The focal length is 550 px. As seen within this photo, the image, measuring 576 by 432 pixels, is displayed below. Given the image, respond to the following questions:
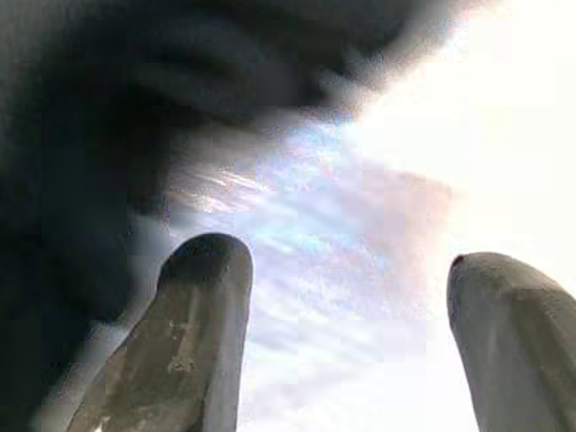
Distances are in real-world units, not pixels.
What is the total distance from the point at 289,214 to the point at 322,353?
0.055 meters

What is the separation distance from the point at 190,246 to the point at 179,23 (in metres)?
0.029

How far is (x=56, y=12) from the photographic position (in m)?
0.061

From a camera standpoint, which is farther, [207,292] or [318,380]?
[318,380]

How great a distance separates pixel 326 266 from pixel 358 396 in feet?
0.185

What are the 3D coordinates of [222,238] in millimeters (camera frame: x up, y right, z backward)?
(-3, -9, -72)

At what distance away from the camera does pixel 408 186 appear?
0.189 m

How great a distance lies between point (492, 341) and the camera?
72 mm

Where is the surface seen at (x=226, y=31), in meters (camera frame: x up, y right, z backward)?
(0.025, -0.008, -0.074)

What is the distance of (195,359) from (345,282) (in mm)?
139

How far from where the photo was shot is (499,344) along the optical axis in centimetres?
6.9

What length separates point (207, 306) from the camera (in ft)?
0.208

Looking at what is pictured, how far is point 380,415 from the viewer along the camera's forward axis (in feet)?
0.696

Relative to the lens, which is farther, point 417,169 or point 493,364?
point 417,169

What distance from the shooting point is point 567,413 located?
0.052 meters

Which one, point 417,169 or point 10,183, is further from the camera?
point 417,169

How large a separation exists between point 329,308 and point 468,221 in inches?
2.46

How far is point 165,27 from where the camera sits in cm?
6.9

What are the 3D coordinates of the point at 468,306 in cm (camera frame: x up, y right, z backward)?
(-1.4, 2.8, -8.2)

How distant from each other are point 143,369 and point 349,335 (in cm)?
15.0

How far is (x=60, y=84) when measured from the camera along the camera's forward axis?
0.064m
